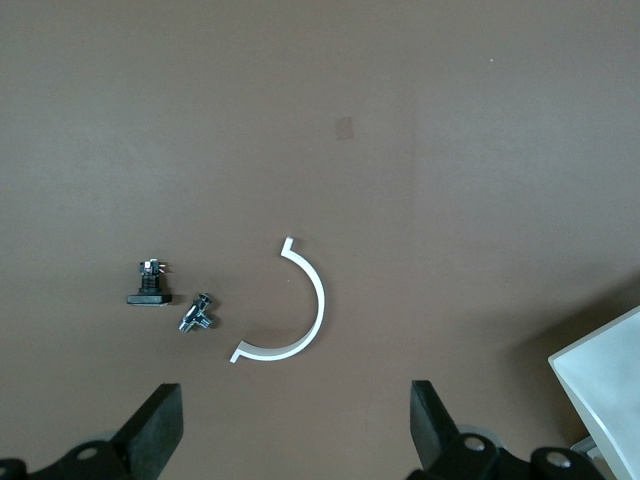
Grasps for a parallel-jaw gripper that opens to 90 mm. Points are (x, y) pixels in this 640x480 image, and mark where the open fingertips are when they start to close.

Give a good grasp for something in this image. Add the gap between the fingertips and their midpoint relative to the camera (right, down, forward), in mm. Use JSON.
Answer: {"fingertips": [[305, 321], [325, 330]], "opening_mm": 30, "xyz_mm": [-11, 116, 550]}

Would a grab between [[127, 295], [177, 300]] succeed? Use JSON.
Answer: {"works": true}

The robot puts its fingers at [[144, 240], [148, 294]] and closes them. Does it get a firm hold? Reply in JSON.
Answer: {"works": false, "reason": "finger_hits_object"}

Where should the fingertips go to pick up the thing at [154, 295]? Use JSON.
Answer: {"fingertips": [[127, 287], [178, 297]]}

